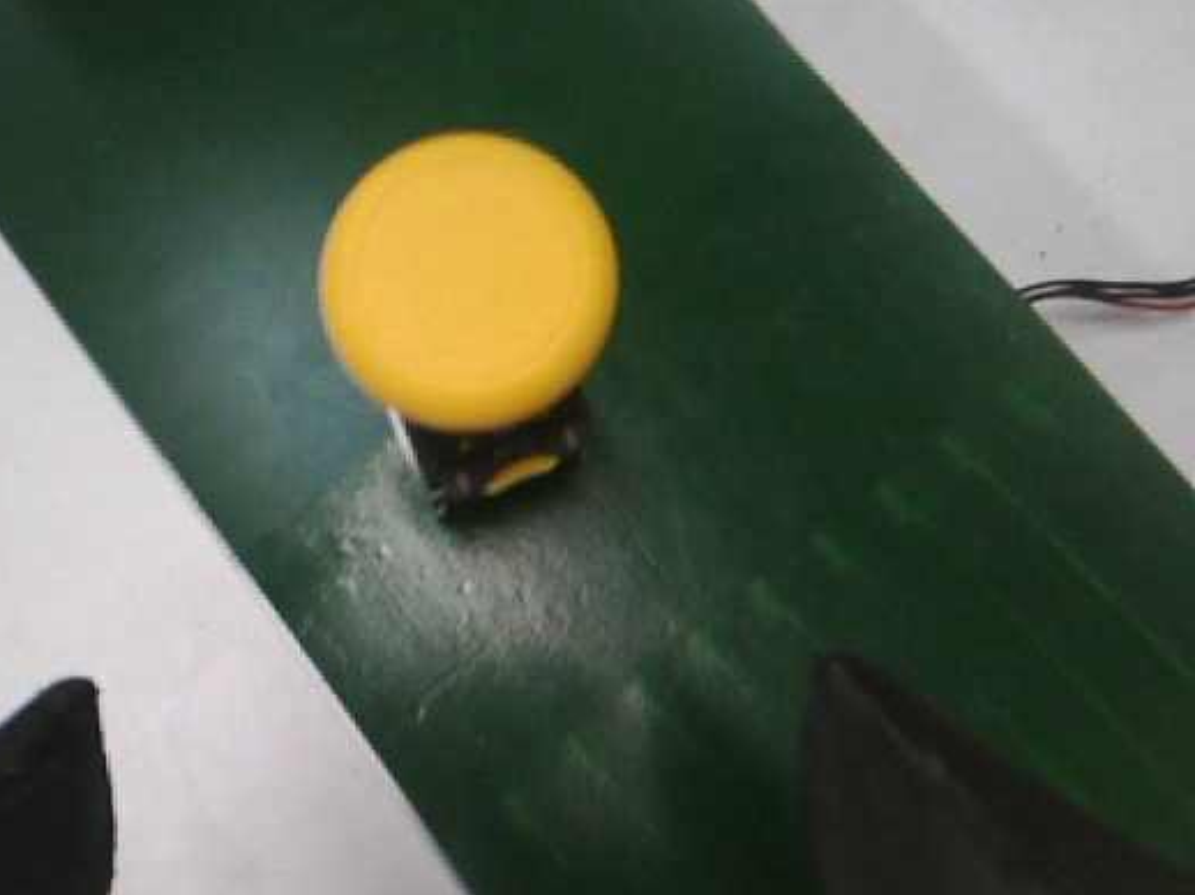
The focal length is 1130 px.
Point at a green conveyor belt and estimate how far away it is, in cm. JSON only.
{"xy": [854, 455], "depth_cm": 21.1}
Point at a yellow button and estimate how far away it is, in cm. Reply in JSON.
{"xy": [469, 277], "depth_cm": 13.4}
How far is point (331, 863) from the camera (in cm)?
26.7
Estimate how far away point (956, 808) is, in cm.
8.5
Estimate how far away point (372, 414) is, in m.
0.216
